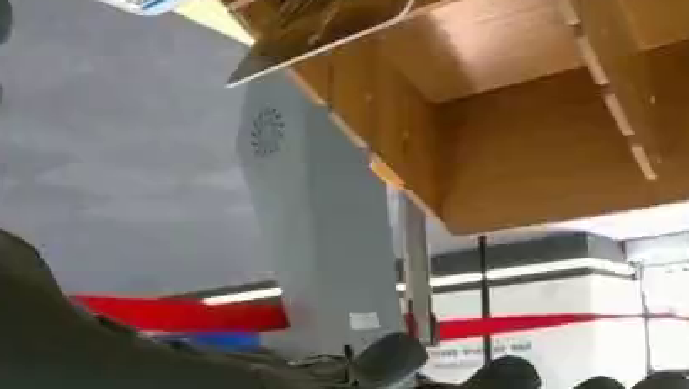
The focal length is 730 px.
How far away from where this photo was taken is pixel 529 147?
0.292 m

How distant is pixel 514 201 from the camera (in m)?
0.292

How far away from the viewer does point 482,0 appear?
26.3 cm

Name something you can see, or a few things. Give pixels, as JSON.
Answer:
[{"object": "thin card", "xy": [347, 0]}]

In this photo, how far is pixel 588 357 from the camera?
5.121 metres

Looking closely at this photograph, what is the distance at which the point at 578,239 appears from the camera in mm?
5352

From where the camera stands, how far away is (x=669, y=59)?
0.854 feet

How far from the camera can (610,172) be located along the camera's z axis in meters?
0.268
